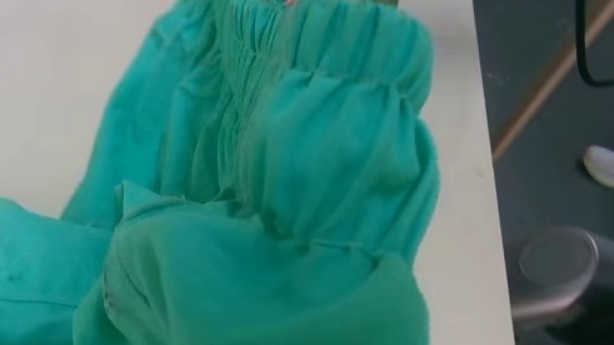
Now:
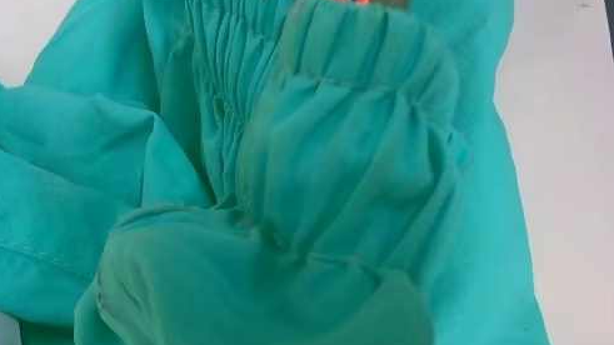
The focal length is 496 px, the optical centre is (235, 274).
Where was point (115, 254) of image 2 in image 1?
moved
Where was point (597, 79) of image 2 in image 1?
[479, 217]
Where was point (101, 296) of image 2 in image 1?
moved
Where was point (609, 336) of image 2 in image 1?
out of view
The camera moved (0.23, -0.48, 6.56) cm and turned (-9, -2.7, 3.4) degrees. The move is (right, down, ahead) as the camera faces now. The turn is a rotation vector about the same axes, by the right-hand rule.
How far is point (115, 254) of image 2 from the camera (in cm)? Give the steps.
Same point in image 1: it moved, so can't triangulate
Estimated depth ≈ 7.7 cm
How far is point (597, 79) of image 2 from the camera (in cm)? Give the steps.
Same point in image 1: (479, 217)
Lens distortion: small
Corrected for the turn = (479, 217) rotated by (9, 2.7, -3.4) degrees = (511, 117)
Parallax in x = 511 − 597 = -86 px
Pixels from centre = 511 − 235 = 276 px
Depth = (focal length × move right − pixels from centre × move ahead) / parallax = (496 × 0.23 − 276 × 6.56) / (-86) = (114.08 − 1810.56) / (-86) = -1696.48 / (-86) = 19.7 cm
